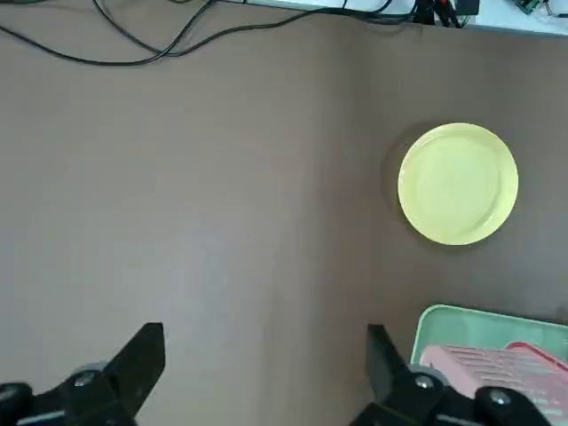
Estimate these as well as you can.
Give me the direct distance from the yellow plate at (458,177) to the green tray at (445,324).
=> I'd say 9.3 inches.
